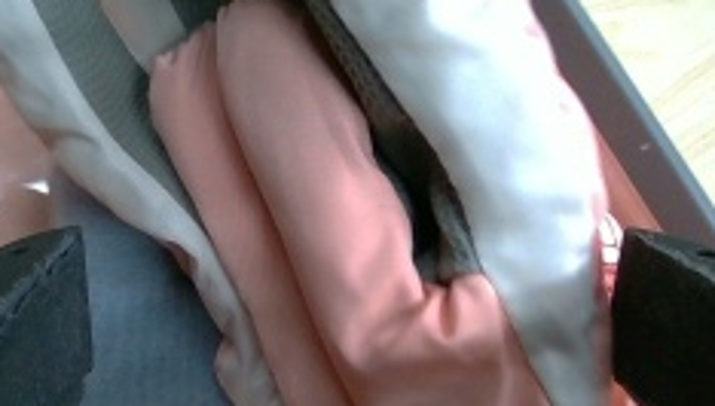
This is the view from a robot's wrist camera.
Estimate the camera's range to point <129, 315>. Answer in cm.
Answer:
about 12.8 cm
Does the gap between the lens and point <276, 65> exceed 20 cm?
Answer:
no
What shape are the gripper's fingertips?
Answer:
They are blocky and angular, with flat faces and sharp corners.
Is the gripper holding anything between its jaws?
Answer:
No, its dark jaws are wide open and not gripping anything.
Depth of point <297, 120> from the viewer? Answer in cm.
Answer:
about 9.0 cm
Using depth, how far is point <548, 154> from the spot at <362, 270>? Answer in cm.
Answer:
about 2.8 cm
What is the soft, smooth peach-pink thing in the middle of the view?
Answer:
It is a piece of folded fabric.
